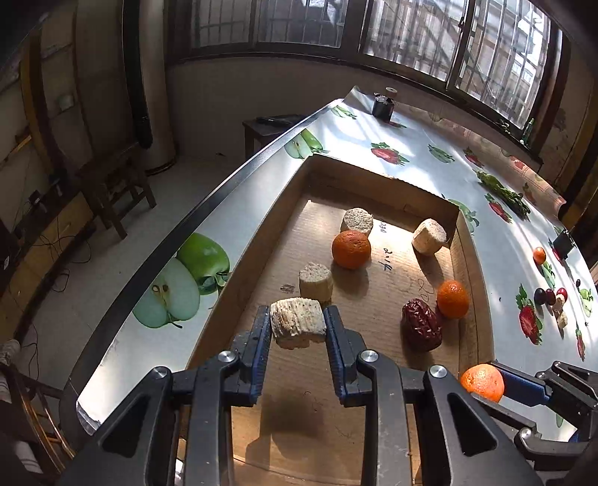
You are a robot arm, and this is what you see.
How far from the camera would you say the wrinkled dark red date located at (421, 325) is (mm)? 148 mm
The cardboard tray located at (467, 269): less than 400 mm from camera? Yes
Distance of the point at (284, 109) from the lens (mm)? 1248 mm
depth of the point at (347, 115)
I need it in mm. 483 mm
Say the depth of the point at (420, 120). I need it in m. 0.54 m
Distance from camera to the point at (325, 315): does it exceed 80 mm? Yes
